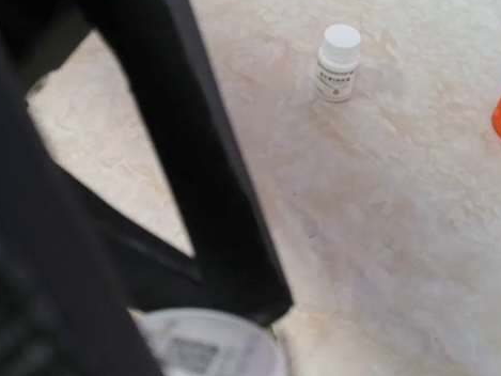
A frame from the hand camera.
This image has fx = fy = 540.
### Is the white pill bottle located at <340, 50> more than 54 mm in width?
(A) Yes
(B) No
(B)

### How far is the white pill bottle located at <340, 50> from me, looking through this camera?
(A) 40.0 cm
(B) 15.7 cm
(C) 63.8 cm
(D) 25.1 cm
(A)

